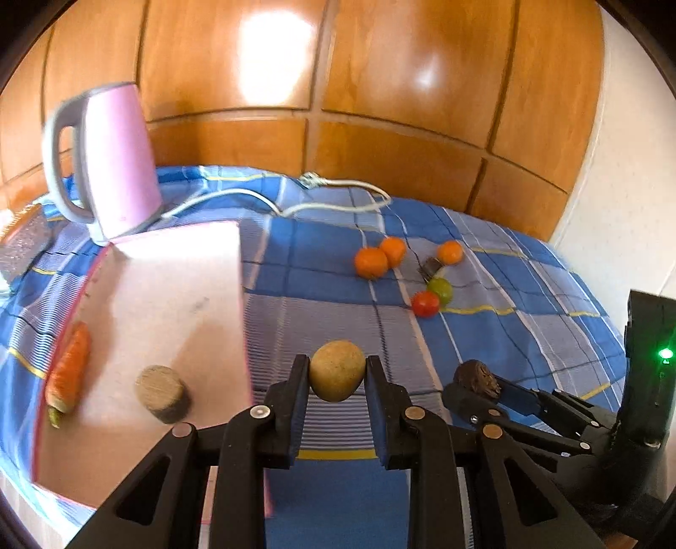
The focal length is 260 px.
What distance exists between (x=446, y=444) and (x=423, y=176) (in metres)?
0.548

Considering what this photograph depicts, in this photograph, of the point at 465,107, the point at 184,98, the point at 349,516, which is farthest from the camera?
the point at 465,107

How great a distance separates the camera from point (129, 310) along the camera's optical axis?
7.92 inches

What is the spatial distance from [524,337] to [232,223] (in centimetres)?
38.5

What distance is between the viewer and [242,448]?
0.196ft

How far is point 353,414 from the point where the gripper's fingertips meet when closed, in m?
0.069

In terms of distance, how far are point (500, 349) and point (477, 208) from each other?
0.441 metres

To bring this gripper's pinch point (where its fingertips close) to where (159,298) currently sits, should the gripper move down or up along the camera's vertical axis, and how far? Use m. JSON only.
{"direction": "up", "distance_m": 0.031}

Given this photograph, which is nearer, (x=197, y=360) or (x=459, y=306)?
(x=197, y=360)

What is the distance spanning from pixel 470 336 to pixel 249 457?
26.1cm

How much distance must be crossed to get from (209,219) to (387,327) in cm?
27.7

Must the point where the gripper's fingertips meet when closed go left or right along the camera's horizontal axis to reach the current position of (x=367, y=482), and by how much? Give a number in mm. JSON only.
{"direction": "right", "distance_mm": 21}

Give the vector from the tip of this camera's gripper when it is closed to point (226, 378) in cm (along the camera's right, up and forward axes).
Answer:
(-8.1, -2.8, 4.4)

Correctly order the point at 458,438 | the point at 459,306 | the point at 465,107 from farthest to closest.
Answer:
the point at 465,107, the point at 459,306, the point at 458,438

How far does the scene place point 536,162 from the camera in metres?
0.449

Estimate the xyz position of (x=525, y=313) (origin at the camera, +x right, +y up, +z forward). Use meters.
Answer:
(0.271, -0.027, 0.298)

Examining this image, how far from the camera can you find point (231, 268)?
0.266 m

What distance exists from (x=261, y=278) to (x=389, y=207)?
0.285 m

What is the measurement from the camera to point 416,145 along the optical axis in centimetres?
44.7

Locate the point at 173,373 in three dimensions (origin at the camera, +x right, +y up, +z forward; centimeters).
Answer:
(-10.7, -5.3, 14.2)

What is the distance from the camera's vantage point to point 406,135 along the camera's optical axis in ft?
1.425

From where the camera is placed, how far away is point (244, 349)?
16.5cm

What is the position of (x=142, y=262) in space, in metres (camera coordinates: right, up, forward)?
(-0.239, 0.039, 0.254)

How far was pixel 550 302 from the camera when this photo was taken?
0.336 metres

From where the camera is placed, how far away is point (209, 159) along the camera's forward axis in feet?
1.403

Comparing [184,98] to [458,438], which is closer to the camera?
[458,438]

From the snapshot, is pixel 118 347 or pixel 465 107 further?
pixel 465 107
